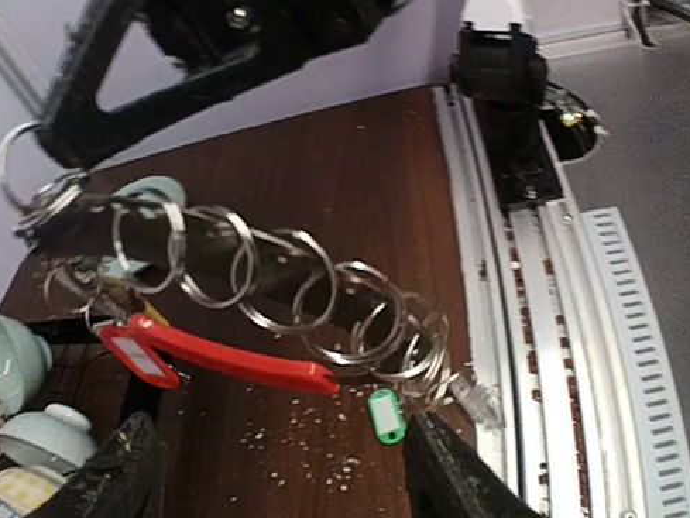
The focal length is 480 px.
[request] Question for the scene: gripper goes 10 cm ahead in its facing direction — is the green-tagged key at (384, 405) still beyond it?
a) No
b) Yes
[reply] b
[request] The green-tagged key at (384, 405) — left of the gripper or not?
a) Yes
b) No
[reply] b
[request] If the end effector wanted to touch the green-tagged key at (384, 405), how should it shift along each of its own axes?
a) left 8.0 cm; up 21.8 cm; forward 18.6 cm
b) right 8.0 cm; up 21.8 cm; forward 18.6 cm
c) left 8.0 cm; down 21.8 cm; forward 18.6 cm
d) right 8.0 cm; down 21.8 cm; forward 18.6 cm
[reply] d
